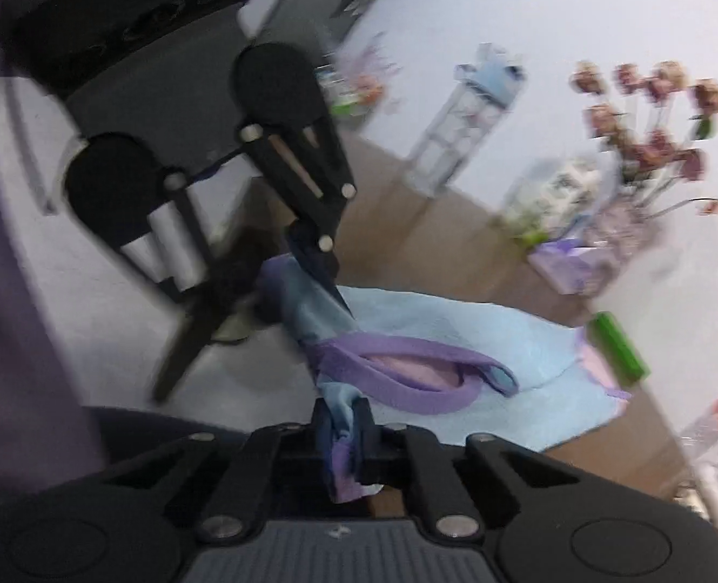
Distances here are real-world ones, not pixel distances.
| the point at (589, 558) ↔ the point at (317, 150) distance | 174 mm |
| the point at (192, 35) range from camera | 120 mm |
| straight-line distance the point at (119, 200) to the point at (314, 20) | 2911 mm |
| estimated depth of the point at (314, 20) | 2356 mm |
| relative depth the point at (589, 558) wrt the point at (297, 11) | -2255 mm |
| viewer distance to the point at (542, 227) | 777 mm |
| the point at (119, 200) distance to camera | 136 mm |
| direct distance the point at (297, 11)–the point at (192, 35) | 2891 mm |
